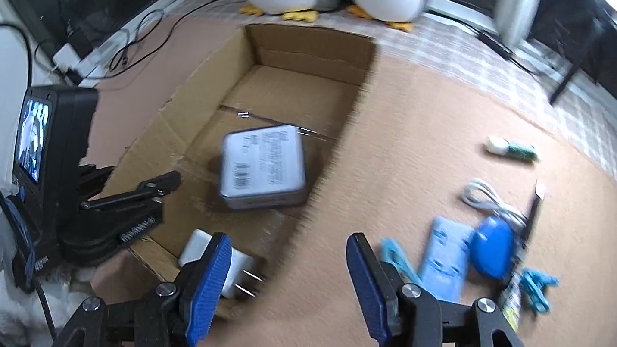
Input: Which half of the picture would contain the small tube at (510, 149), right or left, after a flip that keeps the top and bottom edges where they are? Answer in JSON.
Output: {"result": "left"}
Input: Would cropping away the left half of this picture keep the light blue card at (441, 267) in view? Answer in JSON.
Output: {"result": "yes"}
